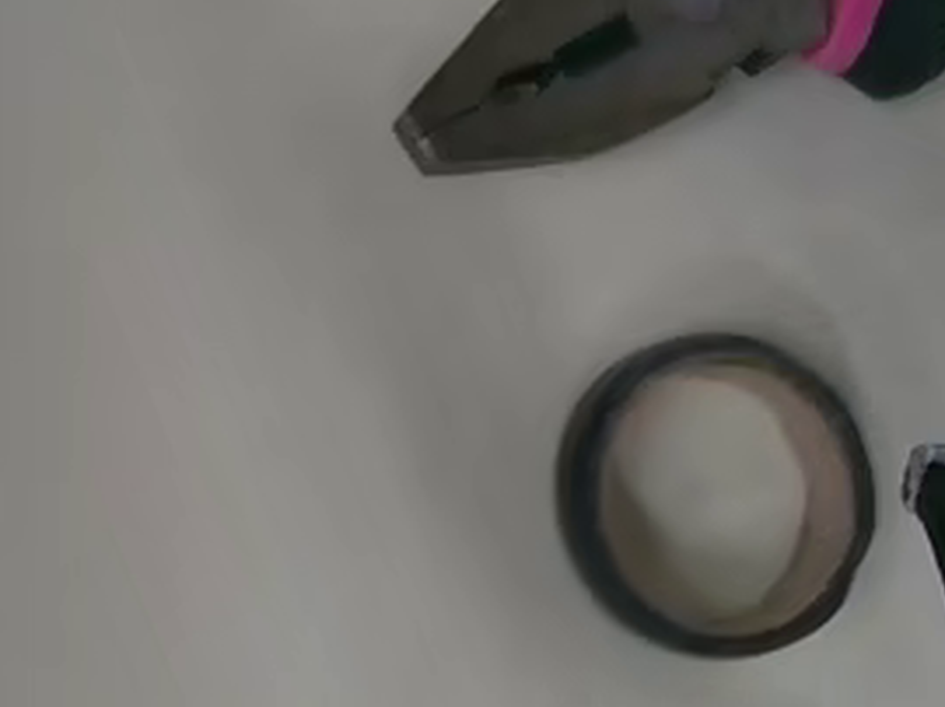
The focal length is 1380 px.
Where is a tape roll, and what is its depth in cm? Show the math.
Position in the image: (635, 572)
Opposite edges: (715, 334), (715, 656)
Apparent span = 656 - 334 = 322 px
Real span ≈ 4.4 cm
Depth = focal length * real span / apparent span = 1380 * 4.4 / 322 = 18.9 cm
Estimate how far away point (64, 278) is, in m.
0.18
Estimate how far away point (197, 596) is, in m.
0.18
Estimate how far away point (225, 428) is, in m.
0.18
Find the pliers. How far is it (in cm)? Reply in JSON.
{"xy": [617, 36], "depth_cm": 18.2}
